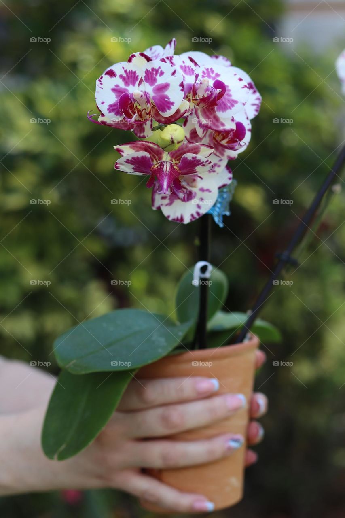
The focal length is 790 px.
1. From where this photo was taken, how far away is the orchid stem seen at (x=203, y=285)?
About 549 mm.
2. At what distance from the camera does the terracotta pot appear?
About 588 mm.
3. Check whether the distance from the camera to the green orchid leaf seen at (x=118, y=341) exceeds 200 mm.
Yes.
